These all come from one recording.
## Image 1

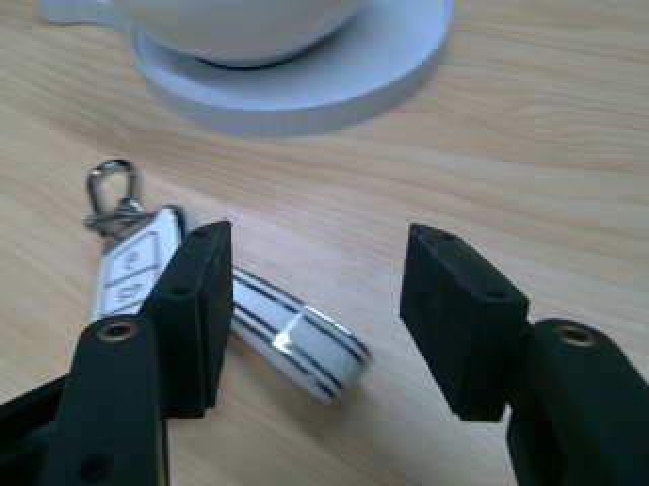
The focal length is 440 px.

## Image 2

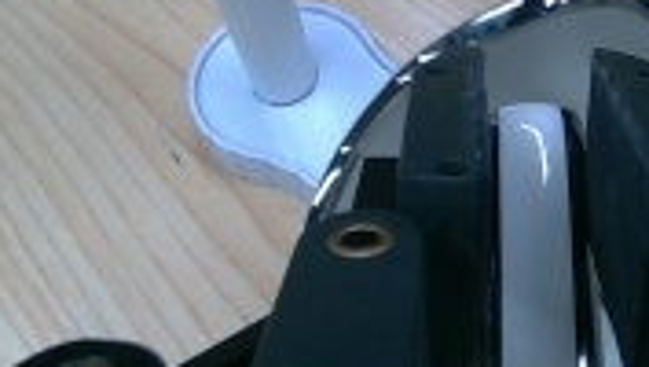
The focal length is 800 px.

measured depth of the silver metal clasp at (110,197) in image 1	18 cm
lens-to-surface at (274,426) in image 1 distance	13 cm
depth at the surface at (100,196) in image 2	26 cm
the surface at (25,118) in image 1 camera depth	21 cm
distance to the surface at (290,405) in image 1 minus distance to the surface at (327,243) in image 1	-3 cm
